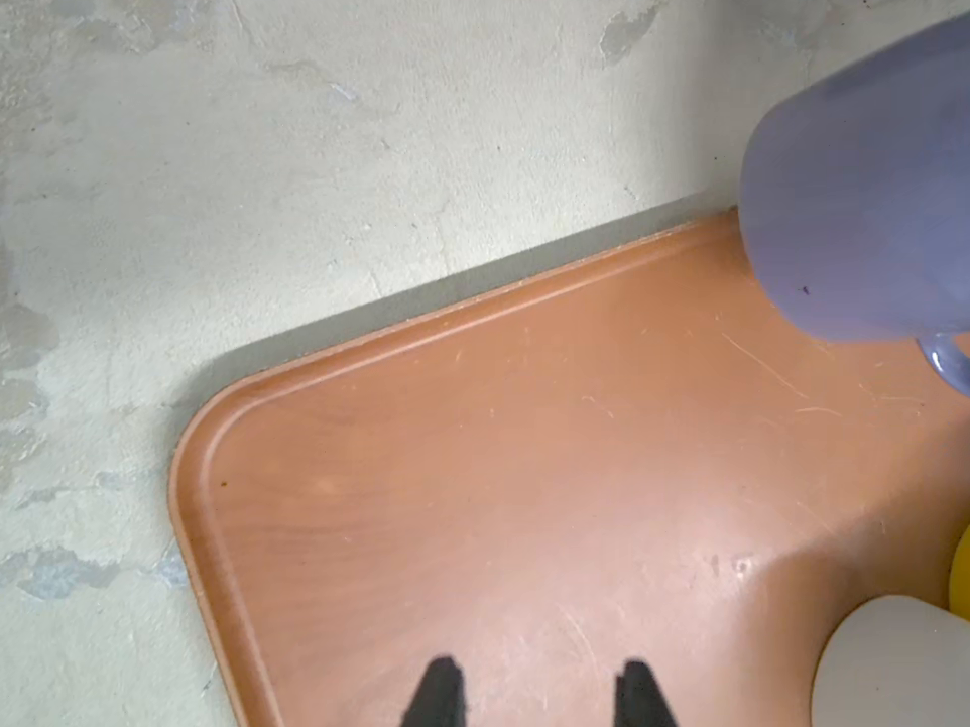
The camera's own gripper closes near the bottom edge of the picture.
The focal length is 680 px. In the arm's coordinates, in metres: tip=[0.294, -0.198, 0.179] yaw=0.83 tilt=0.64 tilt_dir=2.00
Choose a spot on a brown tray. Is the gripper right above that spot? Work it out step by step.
Brown tray: at (473, 463)
Spot straight below the gripper: (430, 518)
Offset right in the picture ≈ 0.016 m
Offset up in the picture ≈ 0.018 m
Picture right, in the arm's axes = (cos(yaw), sin(yaw)) = (cos(0.83), sin(0.83)) = (0.675, 0.738)
Picture up, in the arm's axes = (-sin(yaw), cos(yaw)) = (-0.738, 0.675)
Move = offset right * picture right + offset up * picture up = 0.016 * (0.675, 0.738) + 0.018 * (-0.738, 0.675) = (-0.002, 0.024) m
Goal = tip + move = (0.294, -0.198) + (-0.002, 0.024) = (0.292, -0.174) m
Length of the move = sqrt((-0.002)^2 + 0.024^2) = 0.024 m
Lined up (within 0.02 m)? 0.024 >= 0.02, so no
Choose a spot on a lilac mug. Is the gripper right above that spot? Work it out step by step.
Lilac mug: at (889, 203)
Spot straight below the gripper: (430, 518)
Offset right in the picture ≈ 0.116 m
Offset up in the picture ≈ 0.091 m
Picture right, in the arm's axes = (cos(yaw), sin(yaw)) = (cos(0.83), sin(0.83)) = (0.675, 0.738)
Picture up, in the arm's axes = (-sin(yaw), cos(yaw)) = (-0.738, 0.675)
Move = offset right * picture right + offset up * picture up = 0.116 * (0.675, 0.738) + 0.091 * (-0.738, 0.675) = (0.011, 0.147) m
Goal = tip + move = (0.294, -0.198) + (0.011, 0.147) = (0.305, -0.051) m
Length of the move = sqrt(0.011^2 + 0.147^2) = 0.147 m
Lined up (within 0.02 m)? 0.147 >= 0.02, so no
